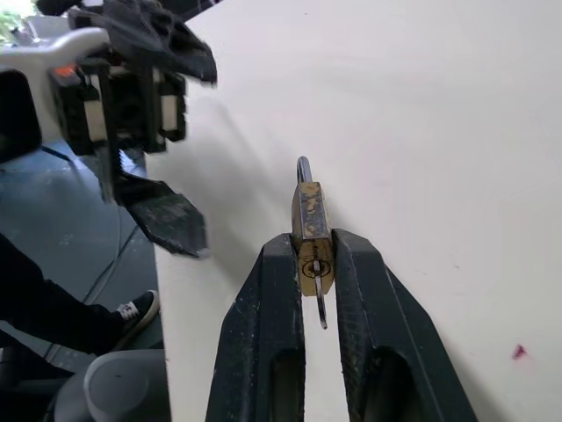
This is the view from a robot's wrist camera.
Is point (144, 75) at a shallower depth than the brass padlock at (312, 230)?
No.
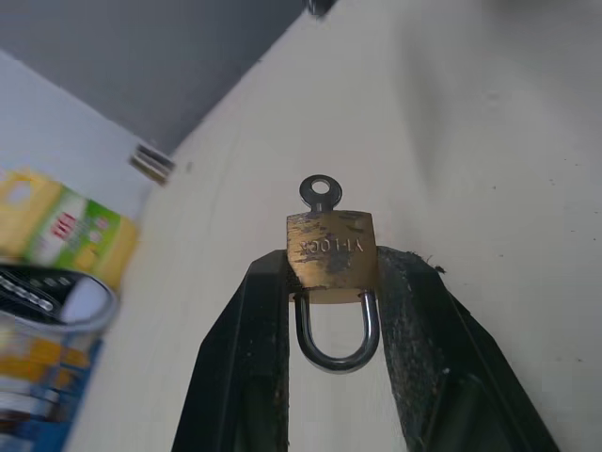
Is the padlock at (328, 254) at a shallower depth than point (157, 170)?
Yes.
